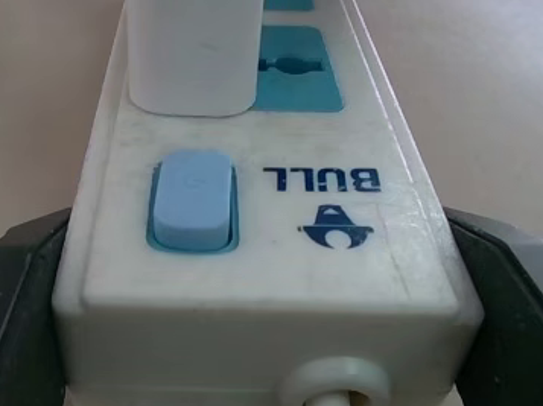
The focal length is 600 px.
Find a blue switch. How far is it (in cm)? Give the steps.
Pixel: (195, 190)
Edge pixels: (152, 201), (233, 201)
Apparent size = 233 - 152 = 81 px
Actual size ≈ 1.1 cm
Depth = focal length * actual size / apparent size = 600 * 1.1 / 81 = 8.1 cm
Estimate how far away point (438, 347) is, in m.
0.08
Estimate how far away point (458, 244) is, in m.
0.09
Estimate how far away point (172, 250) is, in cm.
8.3
